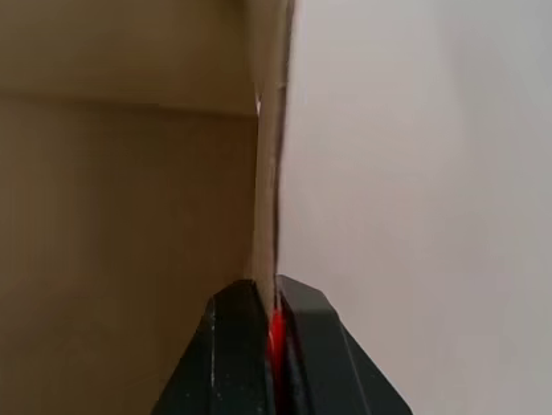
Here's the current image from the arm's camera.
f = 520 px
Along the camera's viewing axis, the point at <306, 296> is 77 mm out.
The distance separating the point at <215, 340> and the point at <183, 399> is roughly 10 mm.
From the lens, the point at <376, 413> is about 60 mm away.
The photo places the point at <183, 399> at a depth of 59 mm.
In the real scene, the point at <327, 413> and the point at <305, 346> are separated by 10 mm, point to point.
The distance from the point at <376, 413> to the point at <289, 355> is 13 mm.
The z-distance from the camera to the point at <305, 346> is 66 mm.
